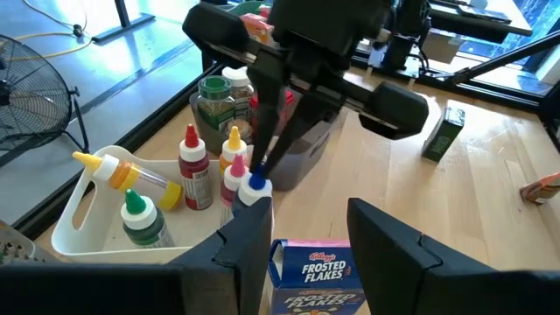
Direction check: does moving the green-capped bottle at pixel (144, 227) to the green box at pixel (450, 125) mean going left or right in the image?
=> Right.
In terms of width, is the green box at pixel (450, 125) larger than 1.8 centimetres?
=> Yes.
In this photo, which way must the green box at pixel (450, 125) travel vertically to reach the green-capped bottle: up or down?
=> Down.
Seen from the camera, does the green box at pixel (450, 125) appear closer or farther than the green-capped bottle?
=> Farther.
